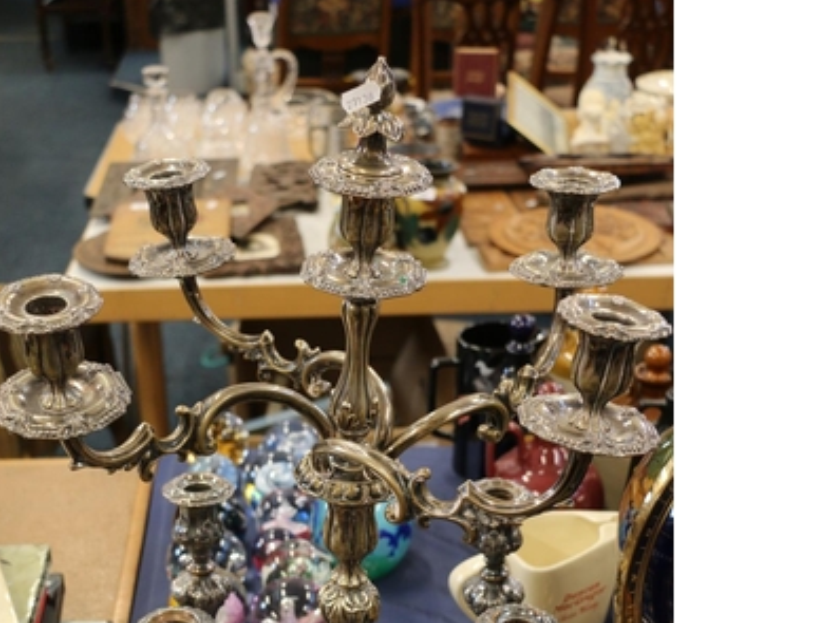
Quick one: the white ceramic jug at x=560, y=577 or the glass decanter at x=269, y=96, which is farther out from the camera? The glass decanter, it's more distant.
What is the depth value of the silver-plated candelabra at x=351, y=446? The depth is 1.210 meters.
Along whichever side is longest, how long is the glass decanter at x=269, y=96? Roughly 0.241 meters at its longest.
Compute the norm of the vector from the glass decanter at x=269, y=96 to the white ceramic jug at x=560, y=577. Around 1.582 meters.
